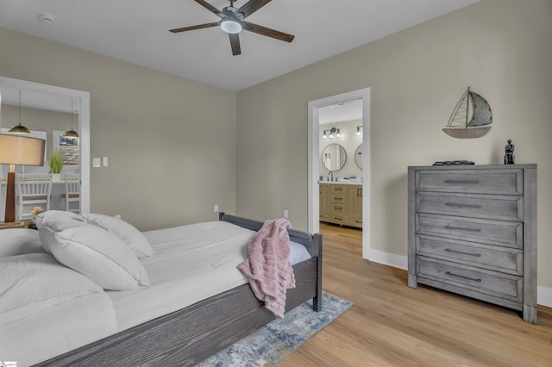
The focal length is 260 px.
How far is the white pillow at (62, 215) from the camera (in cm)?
140.1
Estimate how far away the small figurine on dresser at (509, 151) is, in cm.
211.1
